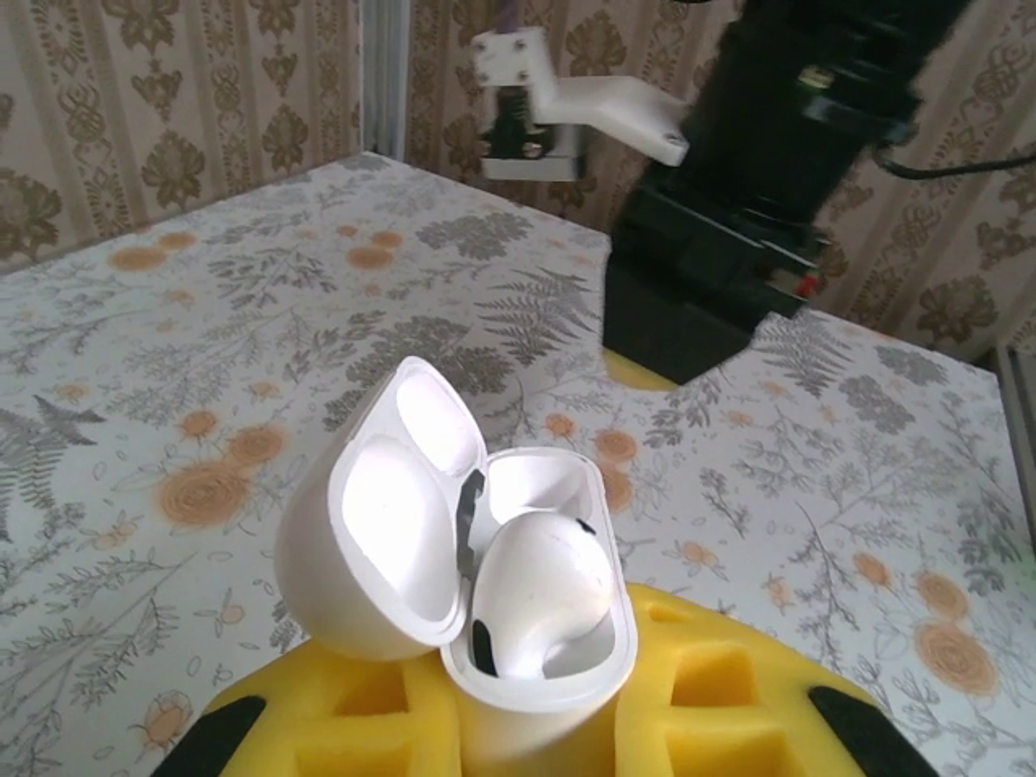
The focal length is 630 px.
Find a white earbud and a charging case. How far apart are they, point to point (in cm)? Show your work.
White earbud: at (544, 586), depth ≈ 6.4 cm
Charging case: at (373, 534), depth ≈ 6.4 cm
Gap in the image plane ≈ 1.8 cm
Depth gap = 6.4 − 6.4 = 0.0 cm
Distance = √(gap in the image plane² + depth gap²) = √(1.8² + 0.0²) = 1.8 cm
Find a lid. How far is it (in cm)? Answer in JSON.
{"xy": [408, 476], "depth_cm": 7.6}
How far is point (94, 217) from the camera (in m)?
0.537
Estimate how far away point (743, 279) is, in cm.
19.7
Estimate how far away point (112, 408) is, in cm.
36.9
